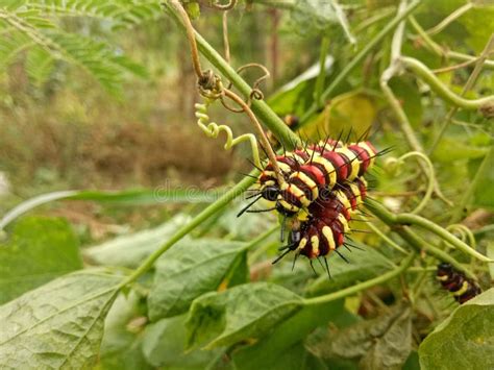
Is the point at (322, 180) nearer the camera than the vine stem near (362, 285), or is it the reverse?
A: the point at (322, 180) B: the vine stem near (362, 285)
A

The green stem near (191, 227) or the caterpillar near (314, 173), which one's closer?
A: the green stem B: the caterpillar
B

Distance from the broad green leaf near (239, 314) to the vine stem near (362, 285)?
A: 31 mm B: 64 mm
A

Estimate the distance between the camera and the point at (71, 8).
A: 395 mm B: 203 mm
B

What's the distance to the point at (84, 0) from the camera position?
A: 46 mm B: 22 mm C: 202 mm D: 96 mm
C

